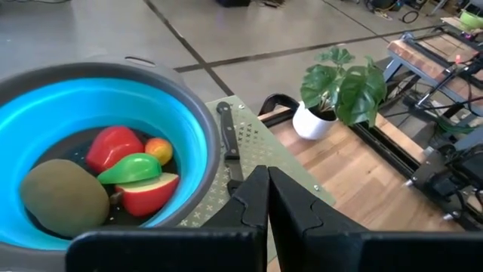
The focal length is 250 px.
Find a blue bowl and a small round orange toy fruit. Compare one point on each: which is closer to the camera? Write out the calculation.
Blue bowl: at (63, 100), depth: about 24.3 cm
Small round orange toy fruit: at (158, 147), depth: about 27.0 cm
Compare the depths: 24.3 < 27.0
Answer: blue bowl
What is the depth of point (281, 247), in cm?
7.9
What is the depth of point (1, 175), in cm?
19.2
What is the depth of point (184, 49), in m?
2.403
